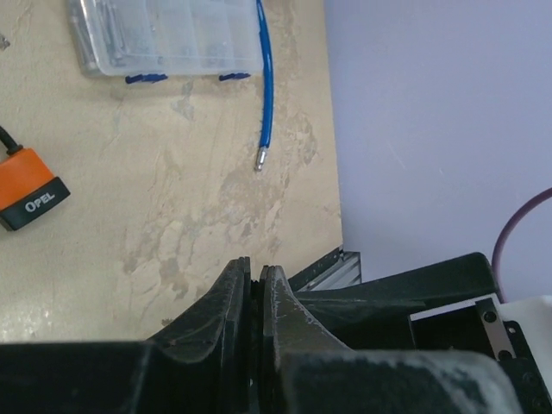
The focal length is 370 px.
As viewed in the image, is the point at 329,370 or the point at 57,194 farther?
the point at 57,194

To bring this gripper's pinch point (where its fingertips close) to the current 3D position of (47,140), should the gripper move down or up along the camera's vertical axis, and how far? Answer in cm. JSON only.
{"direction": "up", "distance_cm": 7.6}

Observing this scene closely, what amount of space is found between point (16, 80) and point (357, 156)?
56.3cm

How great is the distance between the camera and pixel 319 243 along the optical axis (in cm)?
63.6

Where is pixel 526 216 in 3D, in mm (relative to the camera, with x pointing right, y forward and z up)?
(393, 574, -15)

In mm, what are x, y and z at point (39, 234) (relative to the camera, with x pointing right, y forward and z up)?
(-177, 276, -20)

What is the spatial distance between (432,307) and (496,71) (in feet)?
1.728

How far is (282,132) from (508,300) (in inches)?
18.33

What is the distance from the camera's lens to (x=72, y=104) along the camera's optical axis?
0.296 meters

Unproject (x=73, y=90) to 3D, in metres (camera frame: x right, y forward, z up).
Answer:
(-0.162, 0.296, 0.093)

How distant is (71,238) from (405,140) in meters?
0.554

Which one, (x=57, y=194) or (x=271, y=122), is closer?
(x=57, y=194)

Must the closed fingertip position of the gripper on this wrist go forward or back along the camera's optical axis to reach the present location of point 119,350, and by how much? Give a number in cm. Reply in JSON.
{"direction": "back", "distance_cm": 11.5}

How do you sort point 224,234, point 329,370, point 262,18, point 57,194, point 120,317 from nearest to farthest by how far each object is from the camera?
point 329,370, point 57,194, point 120,317, point 224,234, point 262,18

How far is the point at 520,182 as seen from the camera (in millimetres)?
571

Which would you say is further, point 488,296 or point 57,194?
point 57,194

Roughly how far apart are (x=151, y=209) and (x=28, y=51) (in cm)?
15.8

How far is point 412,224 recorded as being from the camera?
2.218ft

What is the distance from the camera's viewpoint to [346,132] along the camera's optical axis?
71.5 centimetres

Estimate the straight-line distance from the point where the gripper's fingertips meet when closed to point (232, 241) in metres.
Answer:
0.309

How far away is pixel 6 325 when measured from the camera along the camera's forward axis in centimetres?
25.9

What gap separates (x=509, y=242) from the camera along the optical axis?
59.4 cm

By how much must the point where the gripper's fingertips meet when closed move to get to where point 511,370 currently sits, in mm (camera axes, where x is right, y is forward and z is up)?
(118, 24, -52)

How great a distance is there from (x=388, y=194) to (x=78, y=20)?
0.558m

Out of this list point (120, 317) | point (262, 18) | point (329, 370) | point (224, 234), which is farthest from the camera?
point (262, 18)

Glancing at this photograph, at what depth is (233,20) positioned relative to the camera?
1.286 ft

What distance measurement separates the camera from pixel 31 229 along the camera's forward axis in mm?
272
